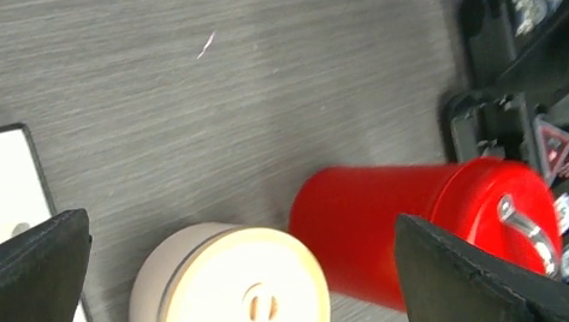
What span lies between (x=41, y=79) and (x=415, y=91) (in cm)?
33.4

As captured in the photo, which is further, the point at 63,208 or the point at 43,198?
the point at 63,208

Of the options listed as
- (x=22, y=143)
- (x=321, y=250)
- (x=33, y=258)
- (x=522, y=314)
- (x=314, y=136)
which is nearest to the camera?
(x=522, y=314)

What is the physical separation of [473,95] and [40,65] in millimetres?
386

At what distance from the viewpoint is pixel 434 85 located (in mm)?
519

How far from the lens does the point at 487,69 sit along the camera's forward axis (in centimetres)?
52.7

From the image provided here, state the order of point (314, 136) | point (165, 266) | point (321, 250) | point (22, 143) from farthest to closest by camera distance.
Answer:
1. point (314, 136)
2. point (321, 250)
3. point (165, 266)
4. point (22, 143)

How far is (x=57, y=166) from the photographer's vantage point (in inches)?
12.49

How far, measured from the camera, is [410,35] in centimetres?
50.2

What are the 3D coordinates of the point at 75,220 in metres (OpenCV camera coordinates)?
(-0.056, 0.016, 0.135)

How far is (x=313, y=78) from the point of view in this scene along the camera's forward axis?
0.435 meters

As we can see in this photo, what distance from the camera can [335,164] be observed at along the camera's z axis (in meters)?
0.444

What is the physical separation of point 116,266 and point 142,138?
0.087 meters

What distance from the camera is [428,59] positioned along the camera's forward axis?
51.6 cm

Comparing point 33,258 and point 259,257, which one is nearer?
point 33,258

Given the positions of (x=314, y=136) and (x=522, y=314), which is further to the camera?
(x=314, y=136)

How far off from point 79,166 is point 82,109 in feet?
0.120

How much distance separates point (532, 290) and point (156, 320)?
0.234 meters

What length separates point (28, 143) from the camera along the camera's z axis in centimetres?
29.7

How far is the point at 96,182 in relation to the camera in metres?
0.331

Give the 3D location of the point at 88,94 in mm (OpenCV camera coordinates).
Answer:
(-128, -43, 329)

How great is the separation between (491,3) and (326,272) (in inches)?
12.29

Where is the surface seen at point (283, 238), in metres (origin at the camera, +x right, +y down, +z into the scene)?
(-0.001, 0.048, 0.325)
